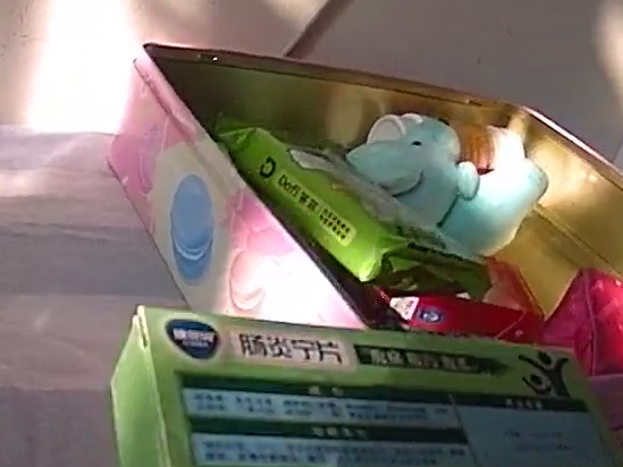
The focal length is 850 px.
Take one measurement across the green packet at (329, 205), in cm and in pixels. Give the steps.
Physical span ≈ 13.7 cm
Edges: (219, 125), (449, 293)
Span in the image = √((449 − 219)² + (293 − 125)²) = 285 px
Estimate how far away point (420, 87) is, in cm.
56.4
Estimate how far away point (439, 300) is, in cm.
38.7
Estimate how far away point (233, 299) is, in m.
0.337
